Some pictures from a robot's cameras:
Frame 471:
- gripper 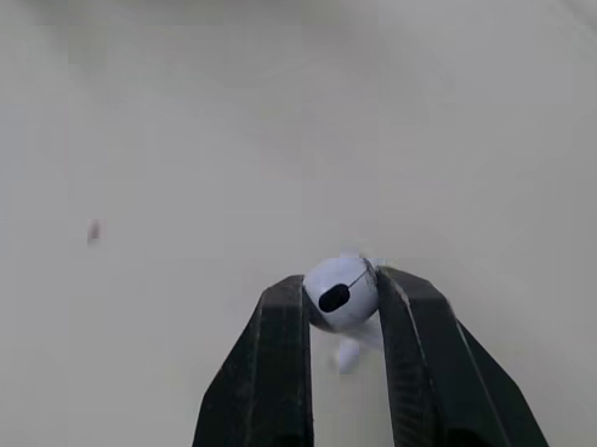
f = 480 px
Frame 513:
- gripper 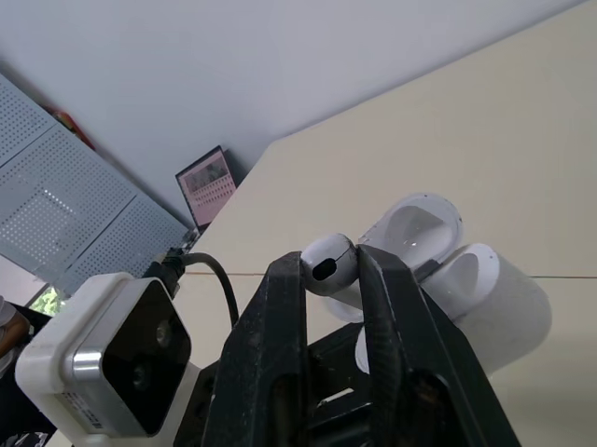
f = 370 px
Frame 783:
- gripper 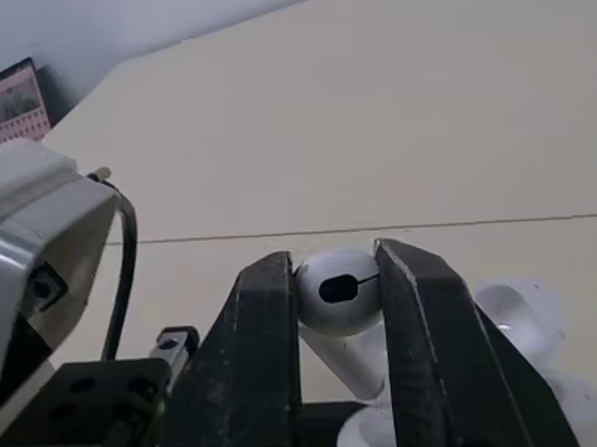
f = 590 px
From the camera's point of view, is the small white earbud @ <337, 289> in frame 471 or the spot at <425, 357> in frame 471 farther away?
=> small white earbud @ <337, 289> in frame 471
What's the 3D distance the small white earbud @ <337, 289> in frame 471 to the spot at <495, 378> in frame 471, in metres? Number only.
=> 0.033
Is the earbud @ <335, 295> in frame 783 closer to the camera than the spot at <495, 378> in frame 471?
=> nope
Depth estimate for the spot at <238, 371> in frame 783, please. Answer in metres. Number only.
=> 0.067
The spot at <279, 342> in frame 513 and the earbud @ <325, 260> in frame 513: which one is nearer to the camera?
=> spot at <279, 342> in frame 513
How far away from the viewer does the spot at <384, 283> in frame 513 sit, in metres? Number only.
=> 0.075
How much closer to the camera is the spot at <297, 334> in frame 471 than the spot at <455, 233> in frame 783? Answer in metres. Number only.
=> 0.207
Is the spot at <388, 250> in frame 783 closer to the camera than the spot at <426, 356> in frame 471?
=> nope
